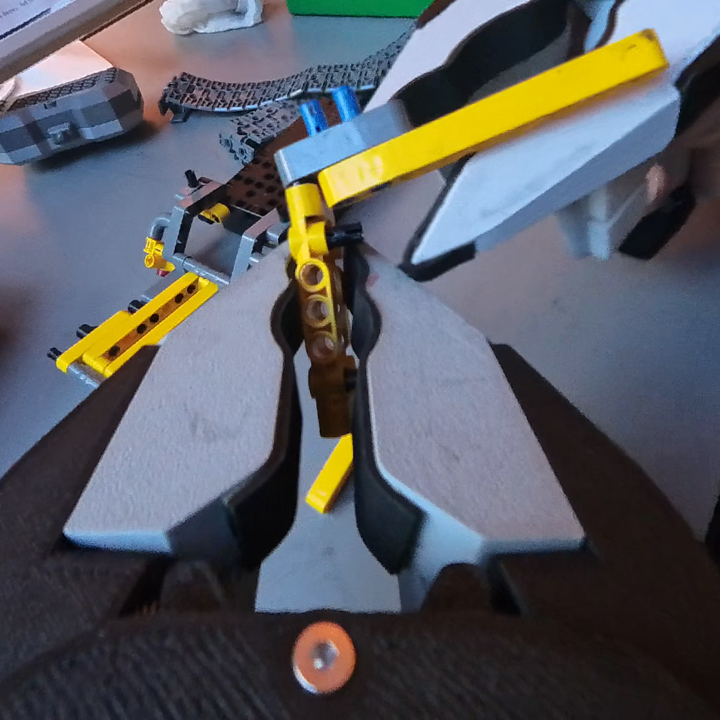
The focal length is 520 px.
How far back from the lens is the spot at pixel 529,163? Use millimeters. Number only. 110
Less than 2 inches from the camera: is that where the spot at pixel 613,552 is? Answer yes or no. no
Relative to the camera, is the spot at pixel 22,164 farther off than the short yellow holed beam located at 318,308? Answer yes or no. yes
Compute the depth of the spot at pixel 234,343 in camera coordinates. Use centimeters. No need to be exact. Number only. 9
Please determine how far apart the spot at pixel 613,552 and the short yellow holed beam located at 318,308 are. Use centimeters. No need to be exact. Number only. 7
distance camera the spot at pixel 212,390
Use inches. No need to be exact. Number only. 3
